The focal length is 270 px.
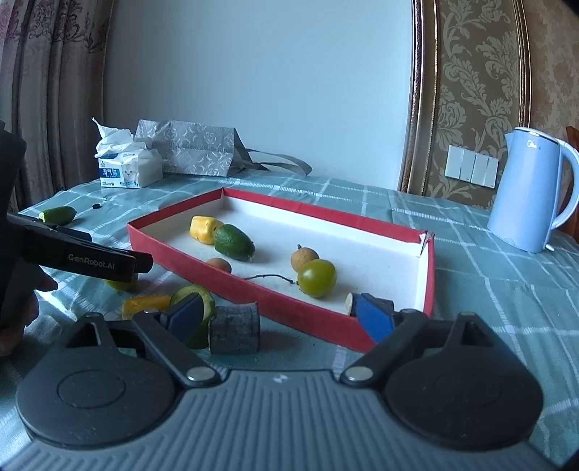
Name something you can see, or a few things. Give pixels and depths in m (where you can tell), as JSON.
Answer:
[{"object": "red box", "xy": [375, 226], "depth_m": 0.331}, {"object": "thin loose stem", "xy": [276, 275], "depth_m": 0.266}, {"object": "dark grey-skinned chunk", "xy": [234, 330], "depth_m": 0.160}, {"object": "green slice", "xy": [203, 304]}]

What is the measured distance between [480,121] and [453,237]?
45.0 centimetres

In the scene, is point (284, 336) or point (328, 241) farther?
point (328, 241)

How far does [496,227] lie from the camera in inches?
16.35

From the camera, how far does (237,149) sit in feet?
2.00

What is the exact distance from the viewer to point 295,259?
0.26 metres

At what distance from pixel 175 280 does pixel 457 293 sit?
30.0 cm

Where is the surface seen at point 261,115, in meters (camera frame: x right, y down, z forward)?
(-0.056, -0.371, 0.817)

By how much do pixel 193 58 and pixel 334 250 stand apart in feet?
2.94

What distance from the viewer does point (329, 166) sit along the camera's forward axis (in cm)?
80.9

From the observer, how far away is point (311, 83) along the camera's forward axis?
2.399ft

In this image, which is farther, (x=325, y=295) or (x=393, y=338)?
(x=325, y=295)

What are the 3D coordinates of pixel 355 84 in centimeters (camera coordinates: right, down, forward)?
(22.6, -43.1, 69.3)

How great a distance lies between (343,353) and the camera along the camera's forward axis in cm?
17.8

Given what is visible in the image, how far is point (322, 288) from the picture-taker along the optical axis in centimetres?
22.6

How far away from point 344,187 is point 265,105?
1.340 feet

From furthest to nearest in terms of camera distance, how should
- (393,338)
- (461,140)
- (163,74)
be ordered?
(163,74), (461,140), (393,338)

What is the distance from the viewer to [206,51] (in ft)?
2.57
